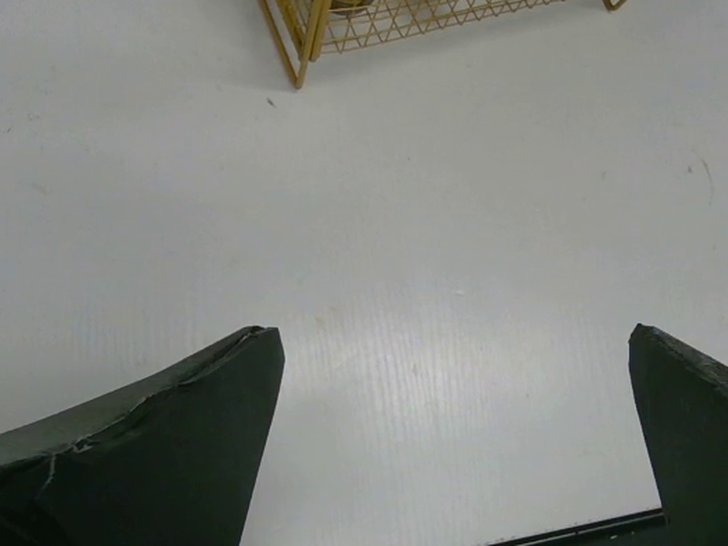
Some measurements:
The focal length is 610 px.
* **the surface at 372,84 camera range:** 38.8 centimetres
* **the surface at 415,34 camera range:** 39.9 centimetres
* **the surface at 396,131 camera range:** 38.5 centimetres
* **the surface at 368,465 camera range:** 34.9 centimetres
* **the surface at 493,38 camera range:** 40.9 centimetres
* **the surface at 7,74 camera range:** 35.3 centimetres
